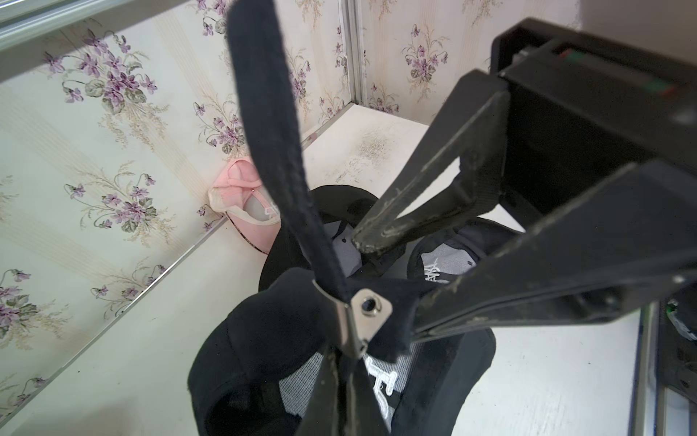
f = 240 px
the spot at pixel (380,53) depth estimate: 70.3 centimetres
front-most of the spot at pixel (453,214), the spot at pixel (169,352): the spot at pixel (453,214)
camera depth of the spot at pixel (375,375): 13.0 centimetres
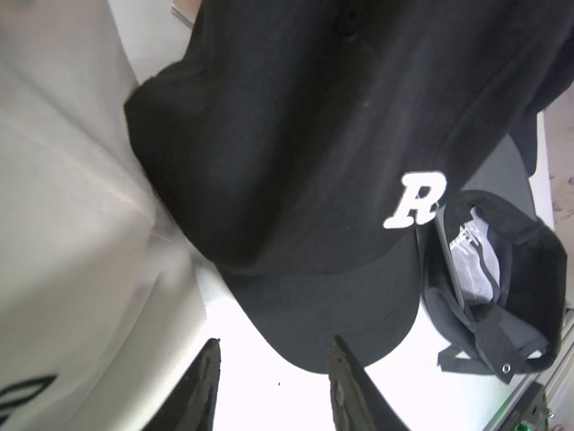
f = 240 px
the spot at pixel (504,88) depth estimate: 8.4 centimetres
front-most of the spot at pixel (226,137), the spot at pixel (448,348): the spot at pixel (226,137)
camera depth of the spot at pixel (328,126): 6.3 centimetres
